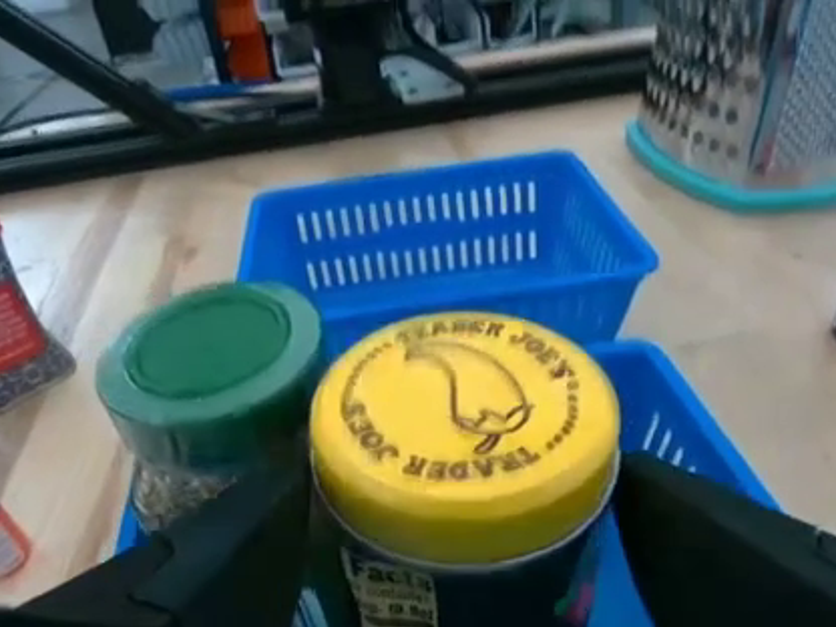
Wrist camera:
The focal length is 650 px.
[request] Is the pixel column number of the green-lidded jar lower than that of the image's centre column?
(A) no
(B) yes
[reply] (B)
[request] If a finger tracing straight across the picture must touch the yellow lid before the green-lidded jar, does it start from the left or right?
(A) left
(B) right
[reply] (B)
